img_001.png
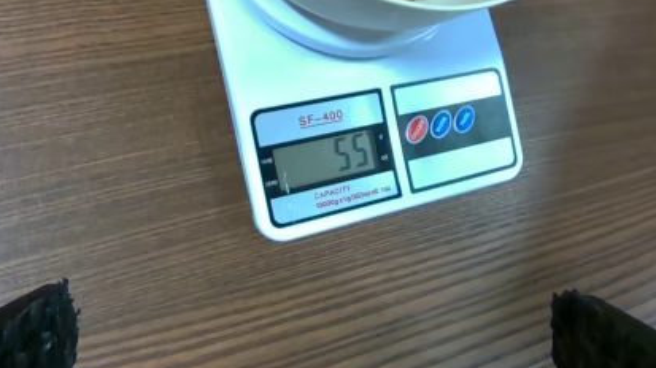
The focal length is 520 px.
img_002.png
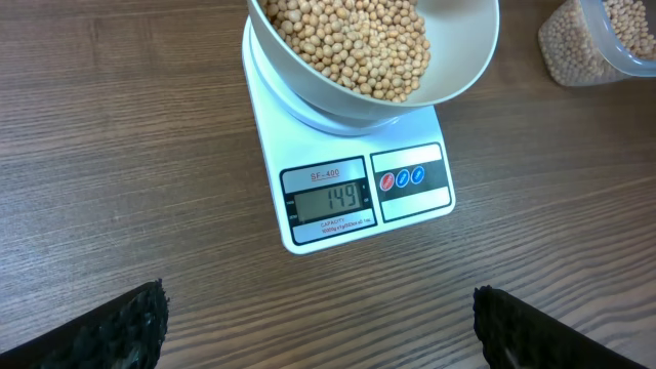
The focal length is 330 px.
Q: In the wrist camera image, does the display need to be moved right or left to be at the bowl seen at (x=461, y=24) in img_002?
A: right
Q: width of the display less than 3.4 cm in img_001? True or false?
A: True.
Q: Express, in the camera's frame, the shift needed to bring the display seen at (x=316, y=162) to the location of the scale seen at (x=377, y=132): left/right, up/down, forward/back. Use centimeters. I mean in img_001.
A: 3.0 to the right / 1.4 up / 1.1 forward
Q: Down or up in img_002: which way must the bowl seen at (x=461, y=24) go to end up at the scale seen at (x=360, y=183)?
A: down
